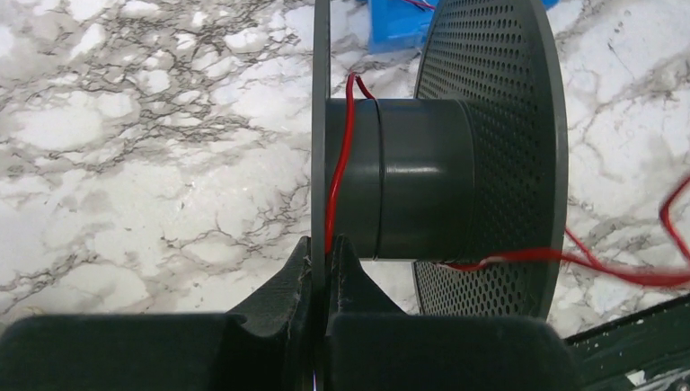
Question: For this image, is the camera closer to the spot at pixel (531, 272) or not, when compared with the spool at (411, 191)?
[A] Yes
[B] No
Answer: [A]

